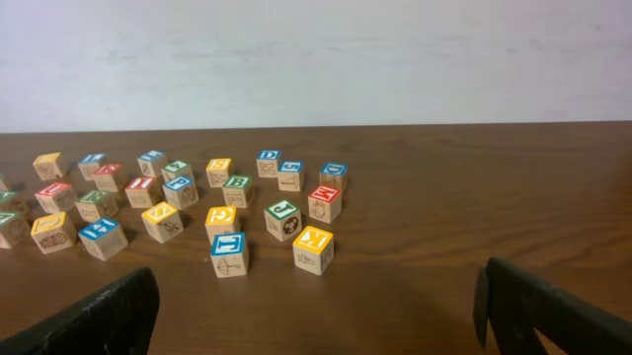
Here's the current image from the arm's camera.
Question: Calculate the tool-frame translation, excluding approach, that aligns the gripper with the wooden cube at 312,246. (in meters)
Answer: 0.001 m to the left; 0.113 m down

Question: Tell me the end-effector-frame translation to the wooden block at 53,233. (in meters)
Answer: 0.283 m to the left; 0.128 m down; 0.213 m forward

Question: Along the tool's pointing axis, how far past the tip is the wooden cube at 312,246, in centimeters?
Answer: 17.5 cm

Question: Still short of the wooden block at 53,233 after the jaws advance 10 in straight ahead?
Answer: Nope

